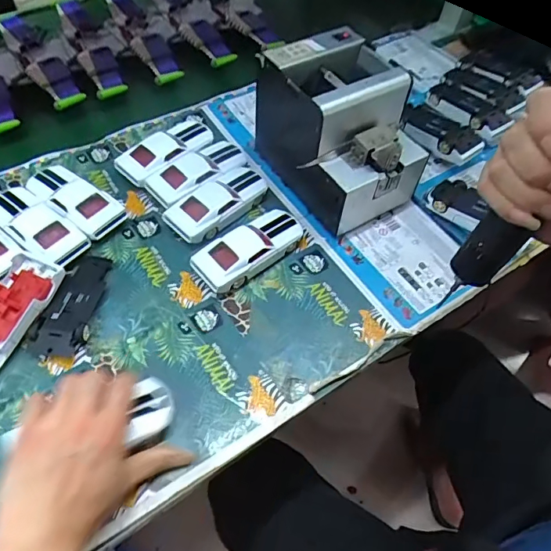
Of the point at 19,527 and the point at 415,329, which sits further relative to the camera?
the point at 415,329

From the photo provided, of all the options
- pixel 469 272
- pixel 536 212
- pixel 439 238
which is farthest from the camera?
pixel 439 238

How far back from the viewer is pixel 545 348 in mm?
1259

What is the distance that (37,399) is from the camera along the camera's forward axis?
369 mm

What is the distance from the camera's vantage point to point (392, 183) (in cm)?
52.0

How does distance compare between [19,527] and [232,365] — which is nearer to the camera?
[19,527]

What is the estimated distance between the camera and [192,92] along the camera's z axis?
0.83 meters

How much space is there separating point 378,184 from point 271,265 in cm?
14.9

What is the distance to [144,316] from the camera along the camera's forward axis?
1.575 ft

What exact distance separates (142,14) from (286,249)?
58.2 cm

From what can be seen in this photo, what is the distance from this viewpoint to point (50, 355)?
17.37 inches

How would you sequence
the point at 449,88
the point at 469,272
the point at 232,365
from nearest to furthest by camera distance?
1. the point at 469,272
2. the point at 232,365
3. the point at 449,88

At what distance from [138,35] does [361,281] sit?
0.59m

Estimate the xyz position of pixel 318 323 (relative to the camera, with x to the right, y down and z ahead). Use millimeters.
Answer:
(46, 51, 485)

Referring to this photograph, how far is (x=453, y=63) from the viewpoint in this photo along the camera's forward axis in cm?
69.5

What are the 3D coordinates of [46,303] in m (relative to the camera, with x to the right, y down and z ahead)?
(-0.229, 0.028, 0.458)

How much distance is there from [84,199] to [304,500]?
45.2 cm

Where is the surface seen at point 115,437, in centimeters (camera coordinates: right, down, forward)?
(-12.9, 13.1, 37.0)

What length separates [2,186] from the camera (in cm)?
57.0

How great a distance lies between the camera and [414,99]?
2.318 ft

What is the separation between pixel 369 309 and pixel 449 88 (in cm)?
37.1

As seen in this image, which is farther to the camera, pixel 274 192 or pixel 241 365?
pixel 274 192

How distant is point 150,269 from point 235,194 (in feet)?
0.43
